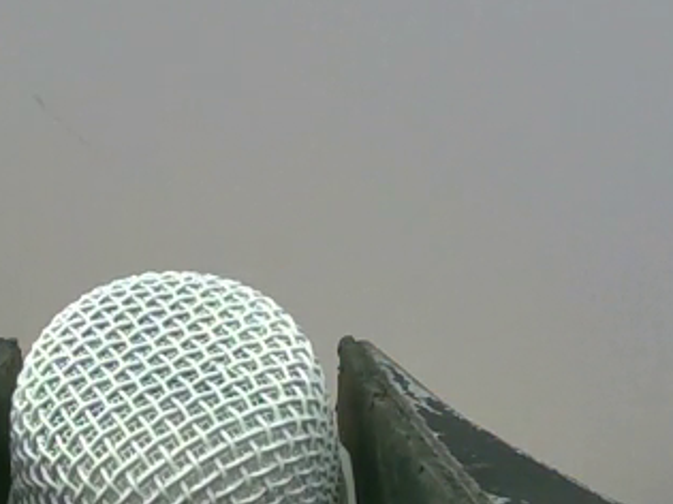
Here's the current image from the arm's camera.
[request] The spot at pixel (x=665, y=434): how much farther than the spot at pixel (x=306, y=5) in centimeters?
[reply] 25.4 cm.
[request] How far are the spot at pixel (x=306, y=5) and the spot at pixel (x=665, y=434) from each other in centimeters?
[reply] 41.5 cm.
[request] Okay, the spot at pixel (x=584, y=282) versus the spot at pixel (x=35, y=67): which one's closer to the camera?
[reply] The spot at pixel (x=35, y=67).
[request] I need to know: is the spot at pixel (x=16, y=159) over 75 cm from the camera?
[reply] No.
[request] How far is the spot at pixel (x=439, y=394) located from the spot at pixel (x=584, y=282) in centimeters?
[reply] 11.2 cm.
